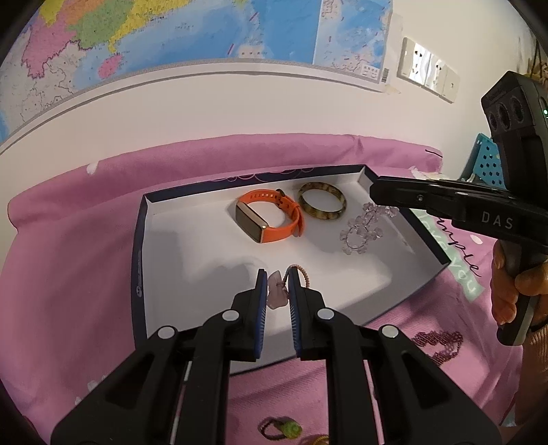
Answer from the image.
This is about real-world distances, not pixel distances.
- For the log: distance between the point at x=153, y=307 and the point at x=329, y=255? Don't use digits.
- seventeen centimetres
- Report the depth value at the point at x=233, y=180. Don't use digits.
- twenty-three centimetres
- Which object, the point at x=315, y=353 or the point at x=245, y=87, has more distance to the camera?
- the point at x=245, y=87
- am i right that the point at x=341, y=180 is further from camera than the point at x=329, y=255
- yes
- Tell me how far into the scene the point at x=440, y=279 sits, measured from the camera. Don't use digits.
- nineteen centimetres
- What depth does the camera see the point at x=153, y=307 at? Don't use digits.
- fourteen centimetres
